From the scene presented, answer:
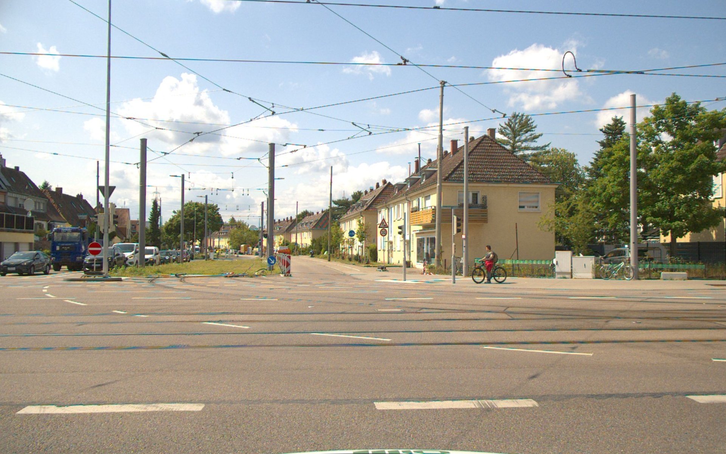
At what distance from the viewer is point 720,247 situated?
32351mm

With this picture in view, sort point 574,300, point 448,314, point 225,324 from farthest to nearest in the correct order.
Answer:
point 574,300, point 448,314, point 225,324

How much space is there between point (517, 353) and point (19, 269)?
122ft

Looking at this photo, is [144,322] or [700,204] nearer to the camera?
[144,322]

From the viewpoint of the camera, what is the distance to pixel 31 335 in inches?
404

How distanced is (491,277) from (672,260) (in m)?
9.57

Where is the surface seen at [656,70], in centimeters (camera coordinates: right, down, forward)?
(644, -326, 1366)

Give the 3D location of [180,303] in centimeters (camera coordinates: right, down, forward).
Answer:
(-477, 193, 1548)

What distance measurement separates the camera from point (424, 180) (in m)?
54.4

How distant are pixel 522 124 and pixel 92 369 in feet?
238

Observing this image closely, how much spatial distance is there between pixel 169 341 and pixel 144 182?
113 ft

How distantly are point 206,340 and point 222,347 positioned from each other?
0.59 metres

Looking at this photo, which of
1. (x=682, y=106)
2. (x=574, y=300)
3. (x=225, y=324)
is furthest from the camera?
(x=682, y=106)

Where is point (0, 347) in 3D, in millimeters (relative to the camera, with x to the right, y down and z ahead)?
(-5434, 1740, 9002)

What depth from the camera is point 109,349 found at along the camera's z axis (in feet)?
29.1

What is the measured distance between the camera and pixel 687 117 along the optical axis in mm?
30692

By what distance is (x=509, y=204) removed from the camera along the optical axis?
151 ft

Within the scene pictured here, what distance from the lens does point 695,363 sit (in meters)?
7.43

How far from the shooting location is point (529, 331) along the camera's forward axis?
10.6 m

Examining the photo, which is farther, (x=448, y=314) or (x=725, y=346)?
(x=448, y=314)

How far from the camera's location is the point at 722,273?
98.8 ft

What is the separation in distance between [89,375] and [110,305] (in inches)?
335

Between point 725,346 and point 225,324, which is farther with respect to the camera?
point 225,324
